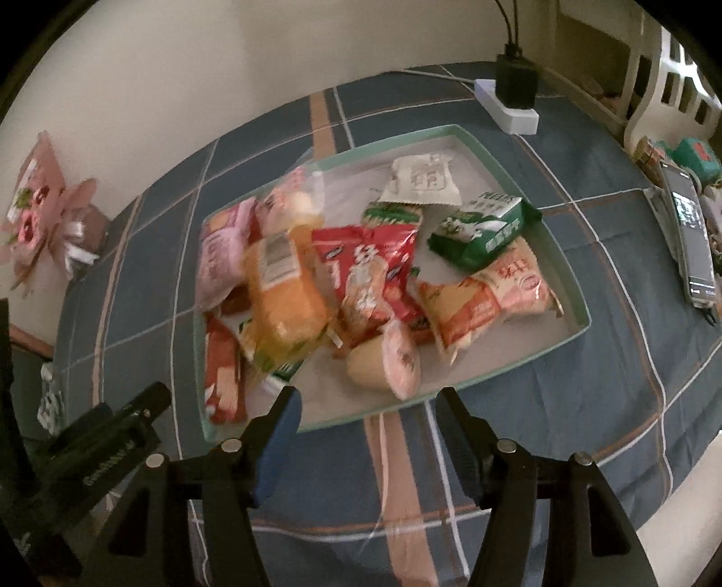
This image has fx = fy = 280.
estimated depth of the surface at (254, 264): 17 centimeters
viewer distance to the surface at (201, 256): 21 centimeters
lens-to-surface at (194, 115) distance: 33 centimeters
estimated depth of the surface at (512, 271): 15 centimeters
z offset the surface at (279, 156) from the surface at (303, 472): 9 centimeters
